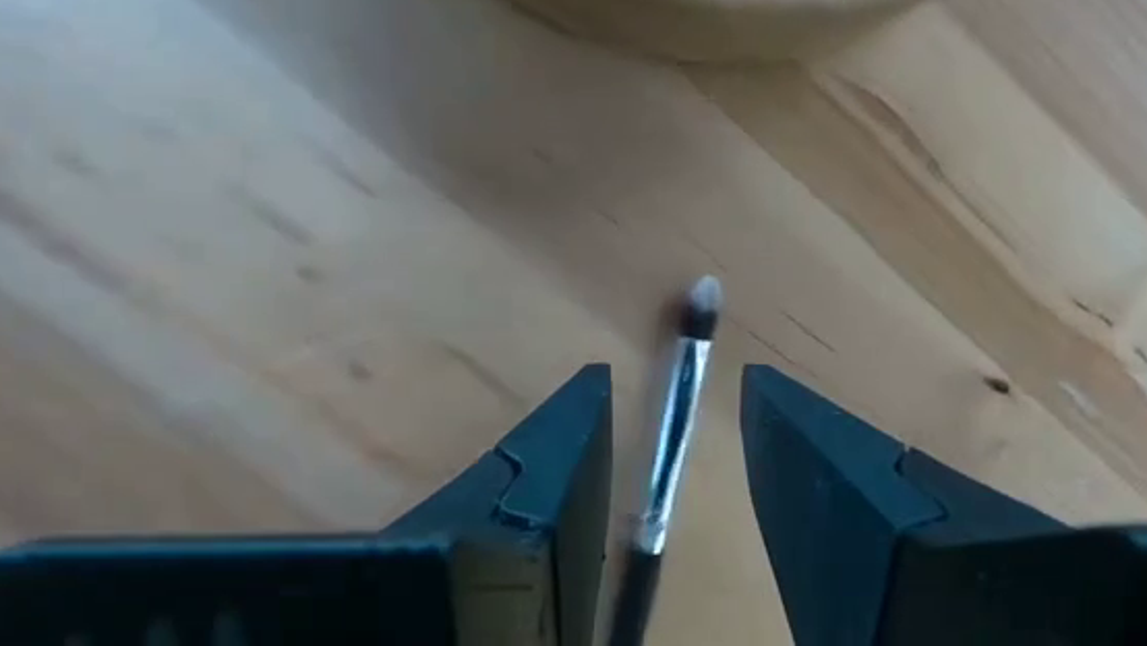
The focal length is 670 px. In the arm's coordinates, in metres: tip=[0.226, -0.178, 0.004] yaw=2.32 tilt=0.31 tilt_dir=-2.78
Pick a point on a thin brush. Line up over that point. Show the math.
Thin brush: at (673, 398)
Going straight down, the gripper lands at: (671, 374)
Gap right in the image ≈ 0.001 m
Gap up in the image ≈ -0.005 m
Image right, in the arm's axes = (cos(yaw), sin(yaw)) = (cos(2.32), sin(2.32)) = (-0.681, 0.732)
Image up, in the arm's axes = (-sin(yaw), cos(yaw)) = (-0.732, -0.681)
Move = gap right × image right + gap up × image up = 0.001 × (-0.681, 0.732) + (-0.005) × (-0.732, -0.681) = (0.003, 0.004) m
Target = tip + move = (0.226, -0.178) + (0.003, 0.004) = (0.229, -0.174) m
Length of the move = √(0.003² + 0.004²) = 0.005 m
Lined up to begin with (within 0.02 m)? 0.005 < 0.02, so yes
